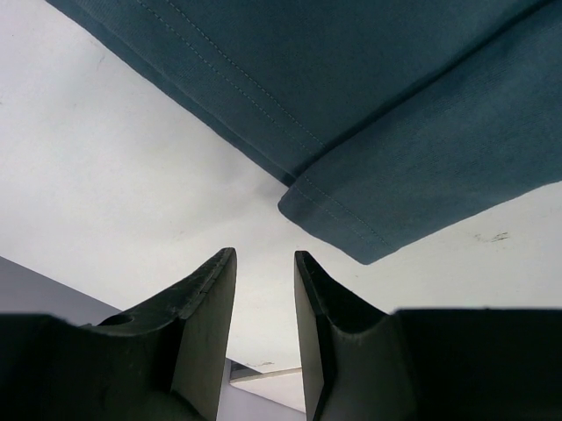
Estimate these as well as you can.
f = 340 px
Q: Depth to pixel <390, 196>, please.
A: Roughly 14.4cm.
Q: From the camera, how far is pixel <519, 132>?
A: Roughly 11.2cm.
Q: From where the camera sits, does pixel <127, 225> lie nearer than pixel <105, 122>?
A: No.
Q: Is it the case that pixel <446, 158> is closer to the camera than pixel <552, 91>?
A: No.
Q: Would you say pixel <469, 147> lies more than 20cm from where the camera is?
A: No.
